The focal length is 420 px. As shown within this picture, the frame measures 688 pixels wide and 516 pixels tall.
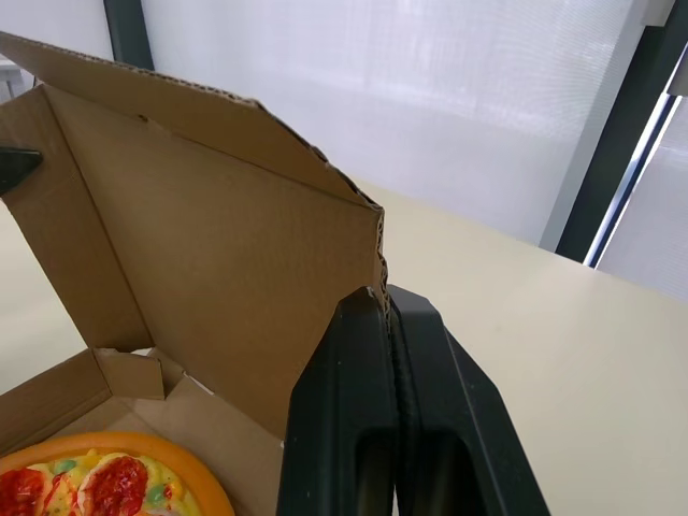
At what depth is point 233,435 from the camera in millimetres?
257

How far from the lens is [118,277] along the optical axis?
254 millimetres

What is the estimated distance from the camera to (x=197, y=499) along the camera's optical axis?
21.2 centimetres

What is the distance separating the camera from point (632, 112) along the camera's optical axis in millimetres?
544

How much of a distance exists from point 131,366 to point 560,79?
0.62m

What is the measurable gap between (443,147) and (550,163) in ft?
0.59

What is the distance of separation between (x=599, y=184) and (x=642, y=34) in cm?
19.1

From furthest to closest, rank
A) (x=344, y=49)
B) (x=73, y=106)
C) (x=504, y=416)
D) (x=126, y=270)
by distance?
(x=344, y=49)
(x=126, y=270)
(x=73, y=106)
(x=504, y=416)

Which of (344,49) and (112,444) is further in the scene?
(344,49)

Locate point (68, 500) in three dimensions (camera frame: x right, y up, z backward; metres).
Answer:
(-0.135, -0.116, -0.204)

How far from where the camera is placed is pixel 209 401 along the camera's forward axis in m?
0.27

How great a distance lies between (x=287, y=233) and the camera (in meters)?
0.14

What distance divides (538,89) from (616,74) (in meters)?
0.10

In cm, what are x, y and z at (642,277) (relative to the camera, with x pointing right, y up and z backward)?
(46.0, -2.5, -64.6)

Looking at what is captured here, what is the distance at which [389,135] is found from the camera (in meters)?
0.79

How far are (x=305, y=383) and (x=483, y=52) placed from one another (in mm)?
683

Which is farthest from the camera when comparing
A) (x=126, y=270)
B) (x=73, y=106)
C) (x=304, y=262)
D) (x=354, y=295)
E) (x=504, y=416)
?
(x=126, y=270)

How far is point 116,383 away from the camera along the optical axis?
0.861 feet

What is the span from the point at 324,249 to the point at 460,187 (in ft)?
2.17

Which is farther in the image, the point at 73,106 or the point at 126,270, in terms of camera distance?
the point at 126,270

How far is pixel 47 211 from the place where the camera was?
21.6cm

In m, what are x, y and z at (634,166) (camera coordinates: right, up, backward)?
(0.405, 0.133, -0.583)

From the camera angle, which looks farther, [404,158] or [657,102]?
[404,158]
